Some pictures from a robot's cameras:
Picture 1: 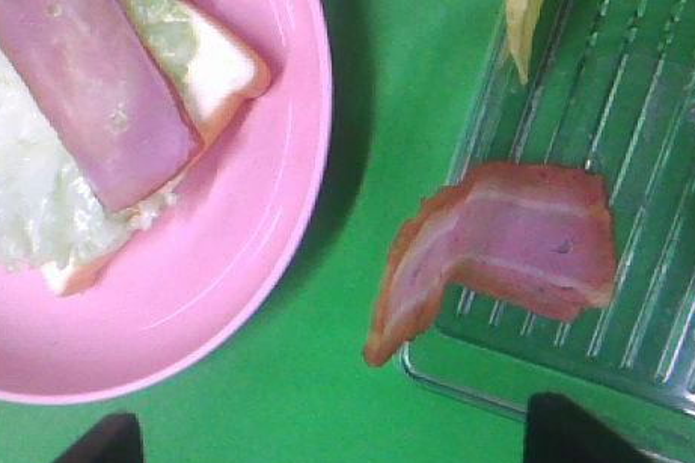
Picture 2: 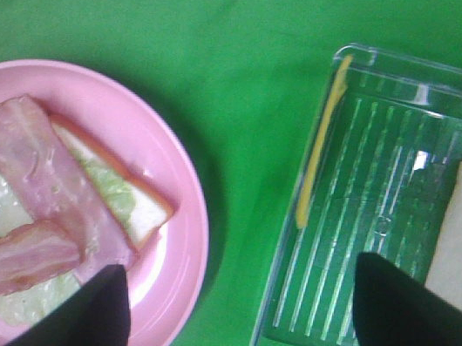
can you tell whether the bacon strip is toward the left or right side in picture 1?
left
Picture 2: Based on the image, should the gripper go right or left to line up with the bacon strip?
left
